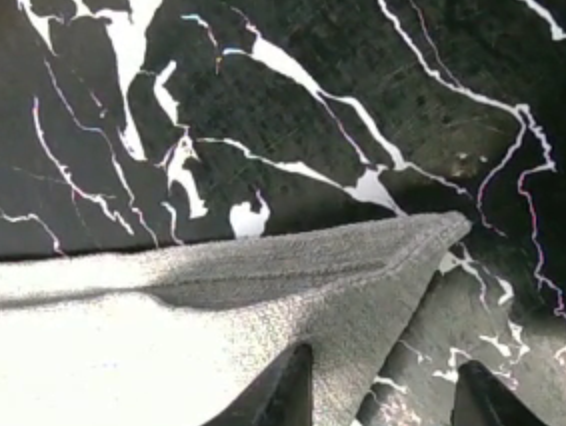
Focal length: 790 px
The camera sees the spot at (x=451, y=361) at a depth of 16.4 centimeters.
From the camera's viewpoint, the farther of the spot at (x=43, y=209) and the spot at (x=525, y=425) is the spot at (x=43, y=209).
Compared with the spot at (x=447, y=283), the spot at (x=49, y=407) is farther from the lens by 8.5 centimeters.
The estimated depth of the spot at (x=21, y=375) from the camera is 24.6 centimeters.
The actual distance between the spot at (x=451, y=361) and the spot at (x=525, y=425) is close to 6.3 centimeters.
